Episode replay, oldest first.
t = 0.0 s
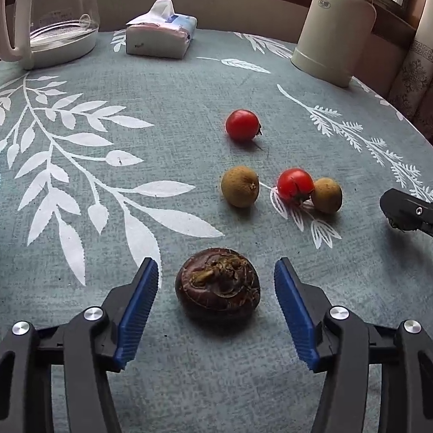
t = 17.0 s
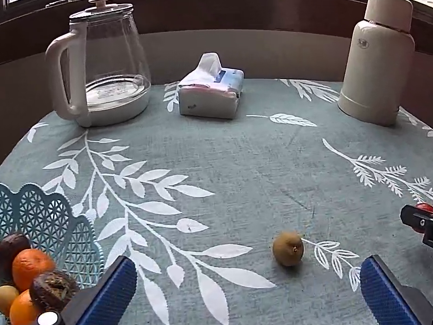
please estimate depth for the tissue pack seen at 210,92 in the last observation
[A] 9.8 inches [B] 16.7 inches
B
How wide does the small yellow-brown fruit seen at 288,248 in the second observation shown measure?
1.0 inches.
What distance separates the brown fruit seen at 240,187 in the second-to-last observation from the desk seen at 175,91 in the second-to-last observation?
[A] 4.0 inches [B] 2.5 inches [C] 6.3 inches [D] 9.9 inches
C
